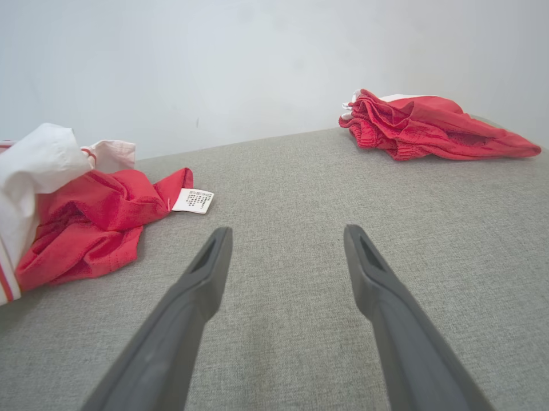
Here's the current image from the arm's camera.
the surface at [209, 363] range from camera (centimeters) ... 15.4
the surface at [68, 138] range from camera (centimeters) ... 20.8
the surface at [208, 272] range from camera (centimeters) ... 8.9
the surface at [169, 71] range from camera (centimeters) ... 54.1
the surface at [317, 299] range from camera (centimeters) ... 17.4
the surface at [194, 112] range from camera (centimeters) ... 57.6
